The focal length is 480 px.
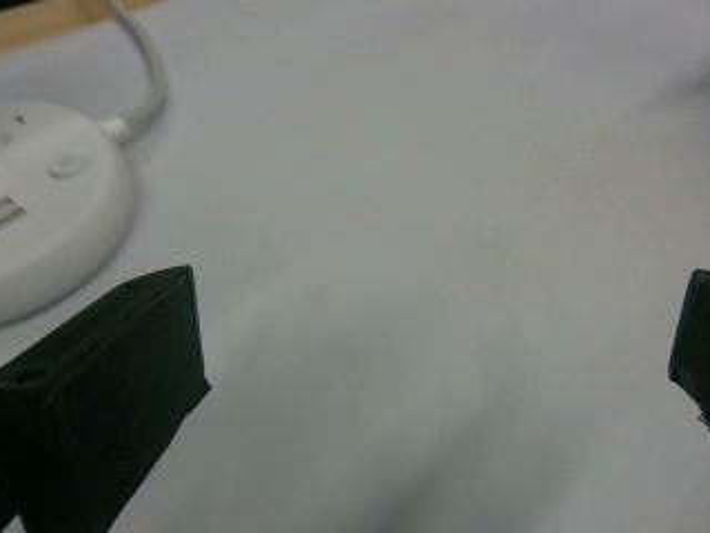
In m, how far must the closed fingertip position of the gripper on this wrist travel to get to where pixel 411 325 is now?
0.096

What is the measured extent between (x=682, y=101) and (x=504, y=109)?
0.423ft

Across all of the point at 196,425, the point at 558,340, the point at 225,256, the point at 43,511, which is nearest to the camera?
the point at 43,511

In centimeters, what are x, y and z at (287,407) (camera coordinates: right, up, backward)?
(-2.5, -5.4, -18.5)

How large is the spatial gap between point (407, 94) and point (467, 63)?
5.8cm

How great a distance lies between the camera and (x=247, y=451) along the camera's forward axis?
0.577 feet

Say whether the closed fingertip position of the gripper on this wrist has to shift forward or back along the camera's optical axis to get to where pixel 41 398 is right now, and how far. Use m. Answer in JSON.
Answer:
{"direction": "back", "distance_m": 0.054}

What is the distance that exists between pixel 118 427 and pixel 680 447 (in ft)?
0.646

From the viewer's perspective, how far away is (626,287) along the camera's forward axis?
0.721 feet

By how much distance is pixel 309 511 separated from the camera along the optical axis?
6.46 inches

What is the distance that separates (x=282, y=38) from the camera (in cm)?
33.8

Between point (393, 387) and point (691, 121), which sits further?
point (691, 121)

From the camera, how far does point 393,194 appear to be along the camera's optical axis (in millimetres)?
252

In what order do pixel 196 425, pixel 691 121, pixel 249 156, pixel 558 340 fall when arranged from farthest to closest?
pixel 691 121, pixel 249 156, pixel 558 340, pixel 196 425

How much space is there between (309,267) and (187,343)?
139 mm

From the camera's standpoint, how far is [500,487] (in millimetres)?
168

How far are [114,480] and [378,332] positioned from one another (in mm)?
142

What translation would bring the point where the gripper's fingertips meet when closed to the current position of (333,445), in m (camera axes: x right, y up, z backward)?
(-0.026, -0.058, -0.065)

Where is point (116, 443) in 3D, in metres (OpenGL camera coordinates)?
(-0.033, -0.025, -0.070)

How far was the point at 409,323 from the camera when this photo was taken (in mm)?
207

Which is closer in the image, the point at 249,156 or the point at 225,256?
the point at 225,256

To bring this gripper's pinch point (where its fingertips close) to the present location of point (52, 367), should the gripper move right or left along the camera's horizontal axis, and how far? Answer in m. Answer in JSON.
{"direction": "left", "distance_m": 0.056}

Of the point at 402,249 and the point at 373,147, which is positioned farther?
the point at 373,147

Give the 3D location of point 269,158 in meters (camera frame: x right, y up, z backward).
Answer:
(-0.046, 0.059, -0.267)

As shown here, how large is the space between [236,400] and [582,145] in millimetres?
239

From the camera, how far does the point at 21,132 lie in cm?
23.0

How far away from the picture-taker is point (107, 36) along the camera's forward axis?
0.330m
